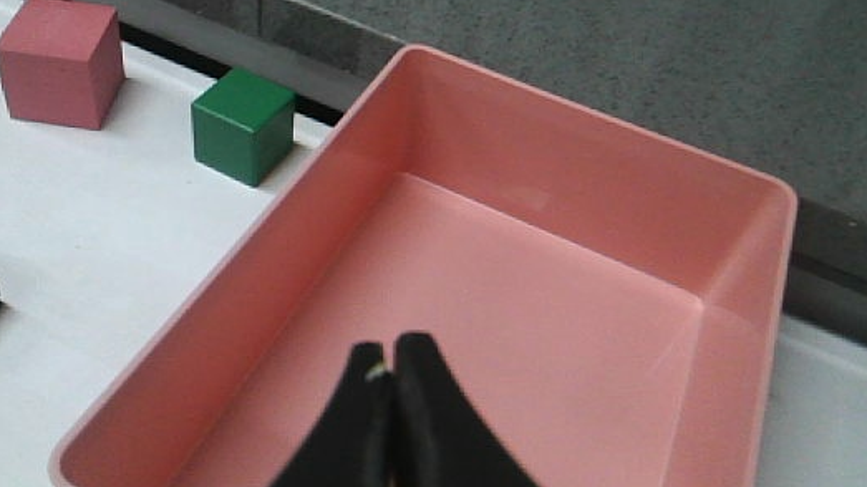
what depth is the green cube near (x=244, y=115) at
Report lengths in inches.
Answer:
20.1
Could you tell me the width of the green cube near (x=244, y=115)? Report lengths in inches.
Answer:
2.9
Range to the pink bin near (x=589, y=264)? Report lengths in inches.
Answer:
20.4
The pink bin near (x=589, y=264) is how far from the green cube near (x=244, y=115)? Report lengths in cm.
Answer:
23.7
